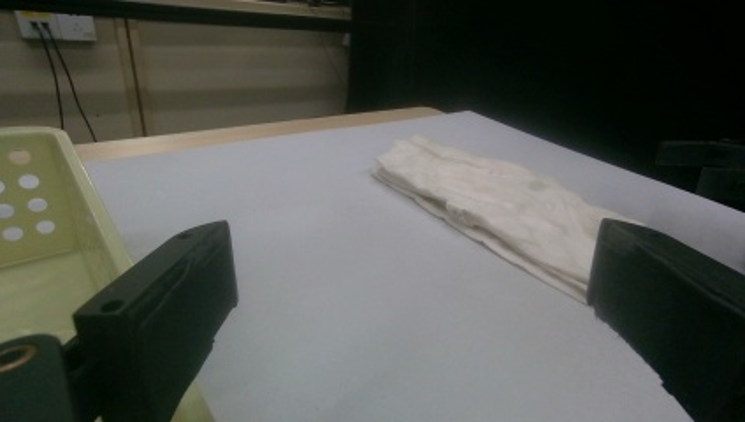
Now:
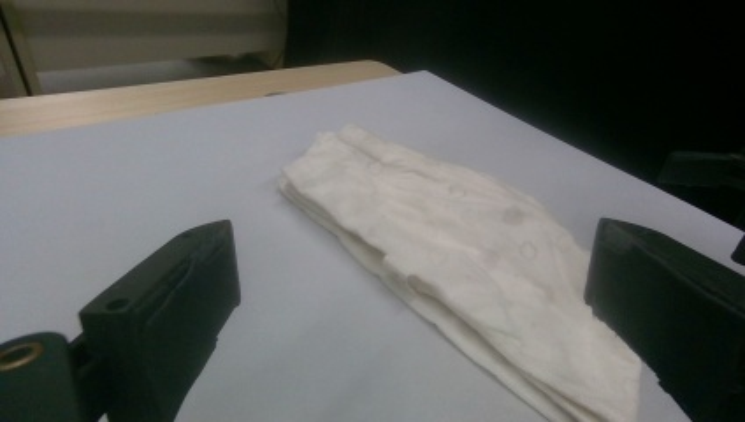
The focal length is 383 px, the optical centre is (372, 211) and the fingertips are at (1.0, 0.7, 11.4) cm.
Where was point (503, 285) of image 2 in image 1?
[529, 223]
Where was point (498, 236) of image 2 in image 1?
[525, 196]
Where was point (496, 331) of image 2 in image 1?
[523, 241]
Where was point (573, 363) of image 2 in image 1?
[577, 262]
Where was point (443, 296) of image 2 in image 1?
[487, 223]
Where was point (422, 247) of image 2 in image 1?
[471, 199]
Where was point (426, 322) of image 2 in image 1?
[476, 242]
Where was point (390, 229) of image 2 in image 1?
[450, 191]
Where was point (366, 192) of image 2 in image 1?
[431, 174]
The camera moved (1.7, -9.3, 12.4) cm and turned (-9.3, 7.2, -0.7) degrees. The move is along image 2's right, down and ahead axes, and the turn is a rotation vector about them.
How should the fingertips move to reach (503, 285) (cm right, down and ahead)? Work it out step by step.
Match in image 1: (529, 223)
Lens distortion: small
Without the rotation = (529, 223) rotated by (9.3, -7.2, 0.7) degrees = (476, 163)
Shift in y = 163 − 285 = -122 px
Pixels from centre = 163 − 211 = -48 px
Depth = (focal length × move down − pixels from centre × move ahead) ÷ shift = (383 × (-9.3) − (-48) × 12.4) ÷ (-122) = (-3561.9 − (-595.2)) ÷ (-122) = -2966.7 ÷ (-122) = 24.3 cm
Right of the camera = (x − centre x) × depth ÷ focal length = (503 − 372) × 24.3 ÷ 383 = 8.3 cm
Down from the camera = (y − centre y) × depth ÷ focal length = (285 − 211) × 24.3 ÷ 383 = 4.7 cm
From the fingertips = (right, down, depth) − fingertips = (8.3, 4.7, 24.3) − (1.0, 0.7, 11.4) = (7.3, 4.0, 12.9) cm
Between the fingers? no
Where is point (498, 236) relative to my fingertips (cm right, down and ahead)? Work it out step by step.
Match in image 1: (525, 196)
Lens distortion: small
Without the rotation = (525, 196) rotated by (9.3, -7.2, 0.7) degrees = (474, 136)
Shift in y = 136 − 236 = -100 px
Pixels from centre = 136 − 211 = -75 px
Depth = (focal length × move down − pixels from centre × move ahead) ÷ shift = (383 × (-9.3) − (-75) × 12.4) ÷ (-100) = (-3561.9 − (-930)) ÷ (-100) = -2631.9 ÷ (-100) = 26.3 cm
Right of the camera = (x − centre x) × depth ÷ focal length = (498 − 372) × 26.3 ÷ 383 = 8.7 cm
Down from the camera = (y − centre y) × depth ÷ focal length = (236 − 211) × 26.3 ÷ 383 = 1.7 cm
From the fingertips = (right, down, depth) − fingertips = (8.7, 1.7, 26.3) − (1.0, 0.7, 11.4) = (7.7, 1.0, 14.9) cm
Between the fingers? no
